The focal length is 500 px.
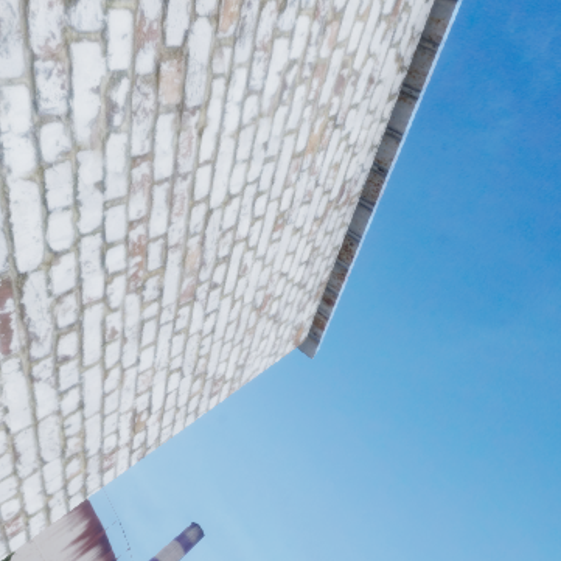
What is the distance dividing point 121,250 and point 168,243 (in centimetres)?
56

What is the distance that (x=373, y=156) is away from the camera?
769 centimetres

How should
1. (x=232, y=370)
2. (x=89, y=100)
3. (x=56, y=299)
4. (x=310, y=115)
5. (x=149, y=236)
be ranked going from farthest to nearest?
(x=232, y=370) → (x=310, y=115) → (x=149, y=236) → (x=56, y=299) → (x=89, y=100)

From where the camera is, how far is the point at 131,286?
195 inches

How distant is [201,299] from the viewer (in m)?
6.09

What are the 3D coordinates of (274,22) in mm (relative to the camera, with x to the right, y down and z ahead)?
(-55, -2240, 4505)

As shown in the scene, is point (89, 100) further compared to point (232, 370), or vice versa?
point (232, 370)

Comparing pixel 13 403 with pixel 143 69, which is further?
pixel 13 403

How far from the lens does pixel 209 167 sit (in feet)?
16.0

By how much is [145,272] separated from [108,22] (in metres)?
2.30

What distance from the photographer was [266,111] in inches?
200

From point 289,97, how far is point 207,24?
1460mm

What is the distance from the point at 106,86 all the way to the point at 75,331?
88.6 inches

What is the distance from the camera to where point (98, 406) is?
564 cm

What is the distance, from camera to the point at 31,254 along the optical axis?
12.6 ft

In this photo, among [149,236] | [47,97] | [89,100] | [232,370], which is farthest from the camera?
[232,370]

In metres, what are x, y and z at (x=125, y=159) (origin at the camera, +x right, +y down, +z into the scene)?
(-1.24, -0.95, 4.04)

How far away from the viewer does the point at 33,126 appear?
131 inches

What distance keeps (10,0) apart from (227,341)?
5125 mm

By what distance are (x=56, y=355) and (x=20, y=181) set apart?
6.07 ft

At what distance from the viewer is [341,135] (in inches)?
258

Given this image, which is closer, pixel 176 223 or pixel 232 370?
pixel 176 223

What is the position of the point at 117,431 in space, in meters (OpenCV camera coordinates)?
(-2.09, 1.94, 6.27)
